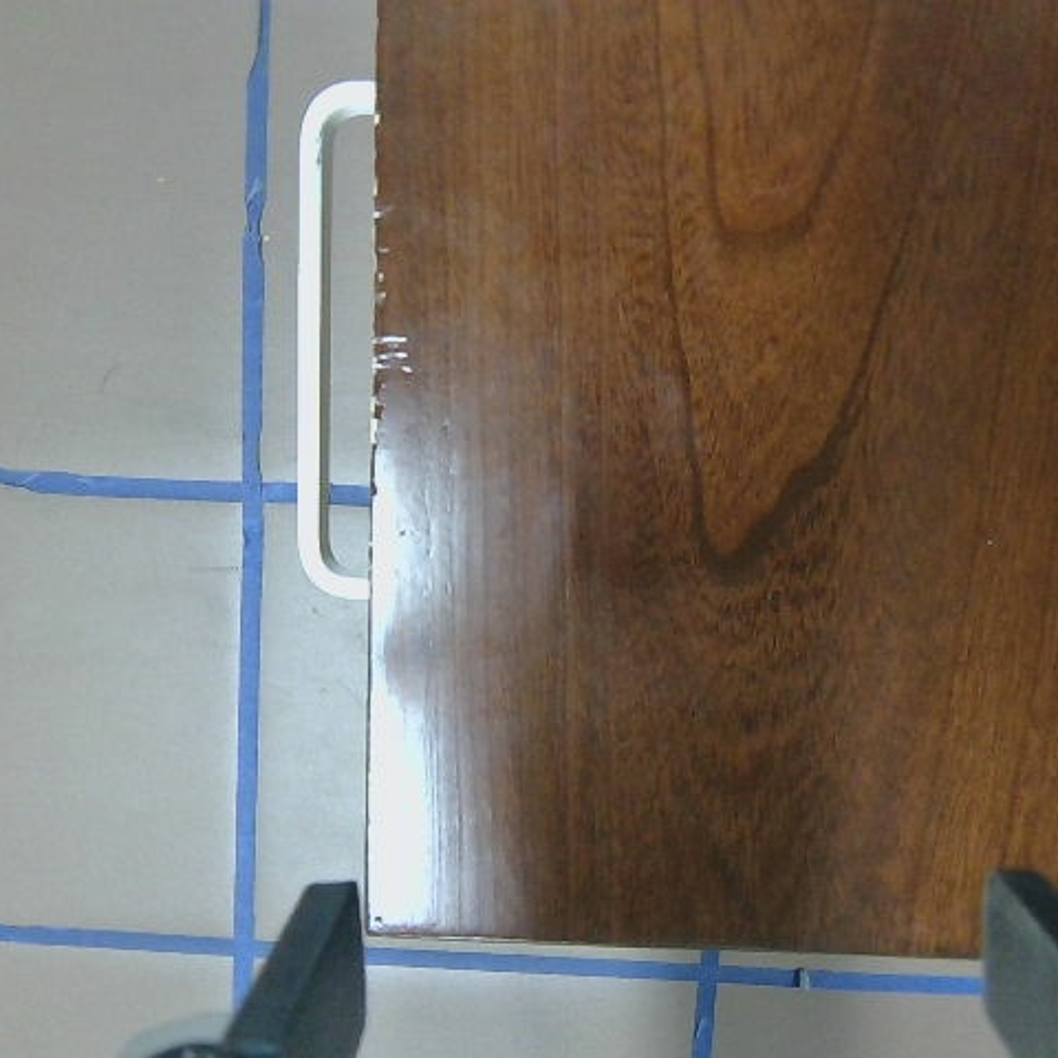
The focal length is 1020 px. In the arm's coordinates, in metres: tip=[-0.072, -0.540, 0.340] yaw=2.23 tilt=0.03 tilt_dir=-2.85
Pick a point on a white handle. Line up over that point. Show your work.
White handle: pixel (347, 100)
Where the gripper would land: (628, 692)
Gap right in the image ≈ -0.083 m
Gap up in the image ≈ 0.182 m
Image right, in the arm's axes = (cos(yaw), sin(yaw)) = (cos(2.23), sin(2.23)) = (-0.612, 0.790)
Image up, in the arm's axes = (-sin(yaw), cos(yaw)) = (-0.790, -0.612)
Move = gap right × image right + gap up × image up = -0.083 × (-0.612, 0.790) + 0.182 × (-0.790, -0.612) = (-0.093, -0.177) m
Goal = tip + move = (-0.072, -0.540) + (-0.093, -0.177) = (-0.165, -0.717) m
Length of the move = √((-0.093)² + (-0.177)²) = 0.200 m
Lined up before the move (within 0.02 m)? 0.200 ≥ 0.02, so no
